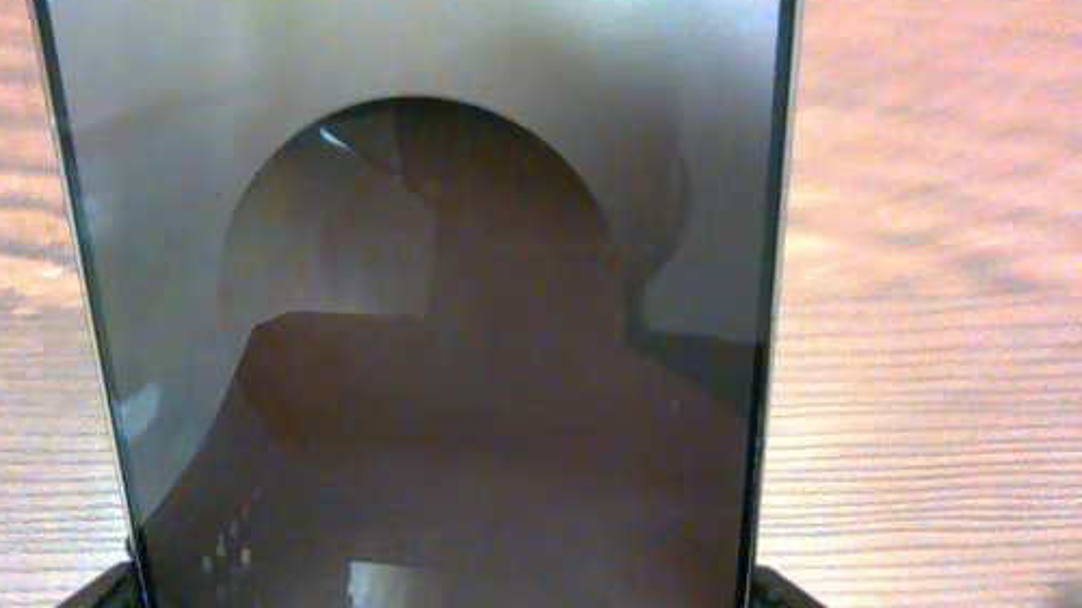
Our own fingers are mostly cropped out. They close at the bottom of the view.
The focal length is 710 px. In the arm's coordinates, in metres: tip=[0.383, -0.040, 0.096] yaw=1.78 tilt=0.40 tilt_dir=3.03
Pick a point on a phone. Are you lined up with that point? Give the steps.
Phone: pixel (427, 169)
Spot straight below the gripper: (457, 606)
Offset right in the picture: about -0.006 m
Offset up in the picture: about 0.055 m
Picture right, in the arm's axes = (cos(yaw), sin(yaw)) = (cos(1.78), sin(1.78)) = (-0.208, 0.978)
Picture up, in the arm's axes = (-sin(yaw), cos(yaw)) = (-0.978, -0.208)
Move = offset right * picture right + offset up * picture up = -0.006 * (-0.208, 0.978) + 0.055 * (-0.978, -0.208) = (-0.053, -0.017) m
Goal = tip + move = (0.383, -0.040) + (-0.053, -0.017) = (0.330, -0.057) m
Length of the move = sqrt((-0.053)^2 + (-0.017)^2) = 0.056 m
Lined up (within 0.02 m)? 0.056 >= 0.02, so no
